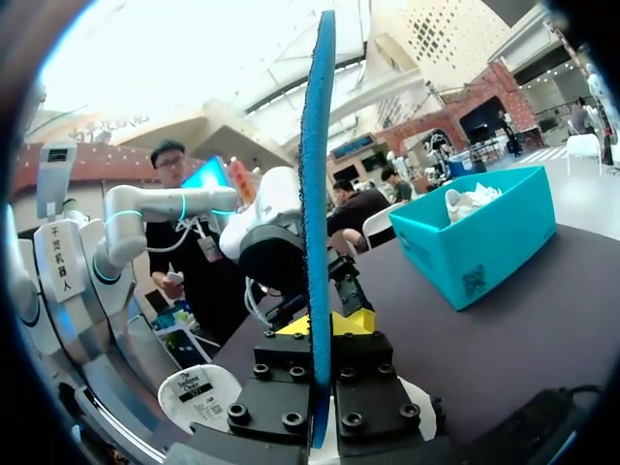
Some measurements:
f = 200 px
Prompt: Is the separation between the surface at (x=398, y=144) and the camera under 270 centimetres?
Response: no

Prompt: How far into the scene is the surface at (x=492, y=187), counting from the camera? Roughly is fine. Say it as you would aloud.
Response: thirty-nine centimetres

Prompt: How far does the surface at (x=462, y=340) lie from the point of view of this shot? Roughly is fine. Say it as you would aloud.
Response: twenty centimetres

Prompt: Can you tell how far the surface at (x=419, y=109) is from the camera? Roughly is fine. Say it as you would aloud.
Response: five hundred eleven centimetres

